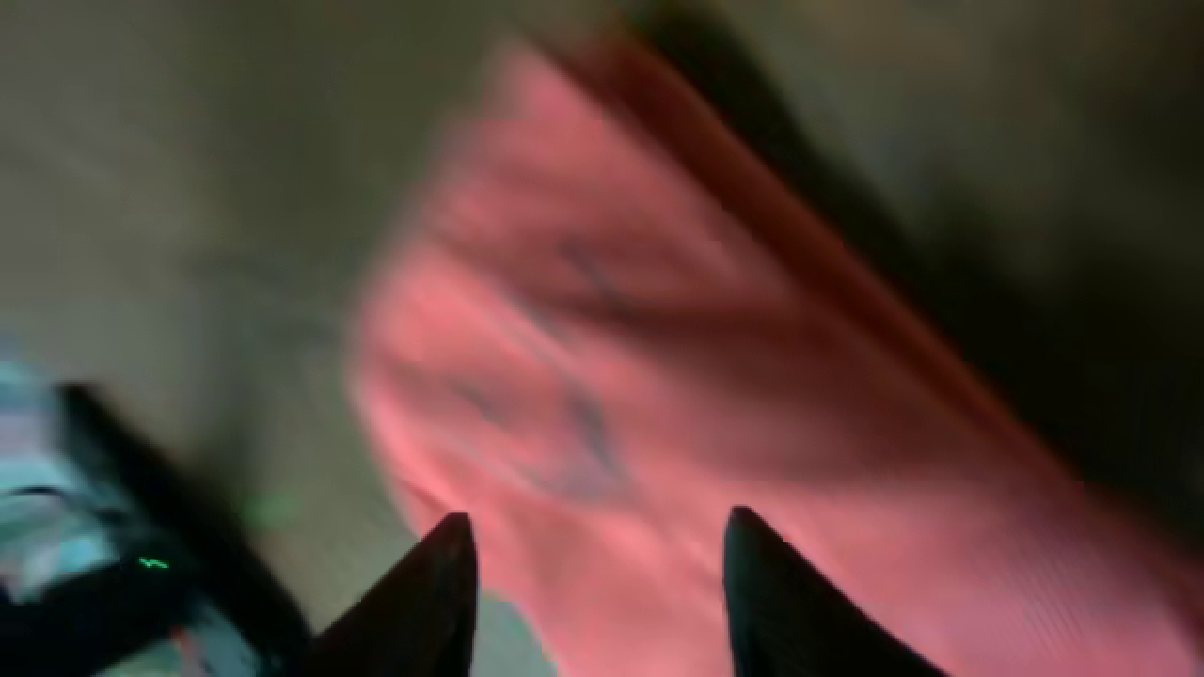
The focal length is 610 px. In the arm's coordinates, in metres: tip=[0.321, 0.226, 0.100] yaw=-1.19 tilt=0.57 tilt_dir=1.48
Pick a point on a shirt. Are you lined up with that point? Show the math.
Shirt: pixel (753, 433)
Spot straight below the gripper: (778, 393)
Offset right in the picture ≈ -0.007 m
Offset up in the picture ≈ -0.014 m
Picture right, in the arm's axes = (cos(yaw), sin(yaw)) = (cos(-1.19), sin(-1.19)) = (0.372, -0.928)
Picture up, in the arm's axes = (-sin(yaw), cos(yaw)) = (0.928, 0.372)
Move = offset right × picture right + offset up × picture up = -0.007 × (0.372, -0.928) + (-0.014) × (0.928, 0.372) = (-0.016, 0.001) m
Target = tip + move = (0.321, 0.226) + (-0.016, 0.001) = (0.305, 0.227) m
Distance to move = √((-0.016)² + 0.001²) = 0.016 m
Lined up (within 0.02 m)? 0.016 < 0.02, so yes
